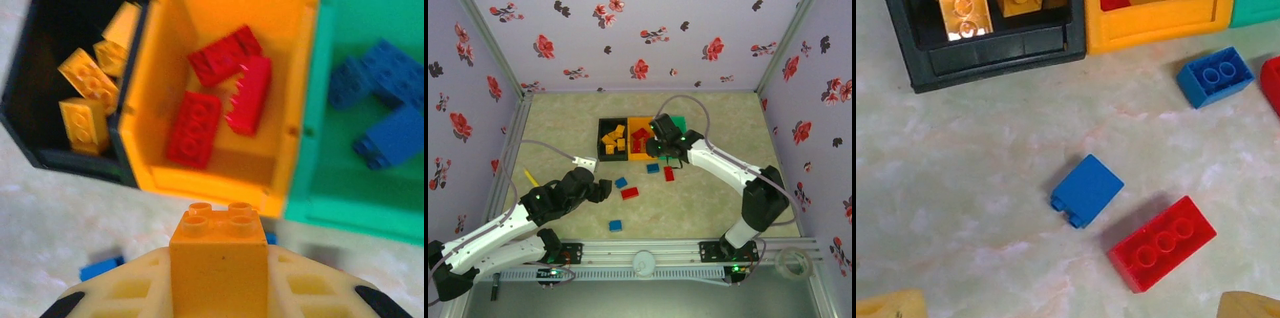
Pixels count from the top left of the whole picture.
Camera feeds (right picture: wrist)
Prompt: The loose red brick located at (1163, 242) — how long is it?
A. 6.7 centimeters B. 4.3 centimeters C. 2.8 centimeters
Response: A

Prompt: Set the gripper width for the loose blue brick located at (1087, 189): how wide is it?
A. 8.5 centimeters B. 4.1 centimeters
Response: B

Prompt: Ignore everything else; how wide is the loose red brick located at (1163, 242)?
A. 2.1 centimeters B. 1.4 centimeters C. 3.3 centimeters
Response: C

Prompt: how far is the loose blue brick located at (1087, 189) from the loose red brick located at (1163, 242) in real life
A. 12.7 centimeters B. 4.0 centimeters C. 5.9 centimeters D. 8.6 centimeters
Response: C

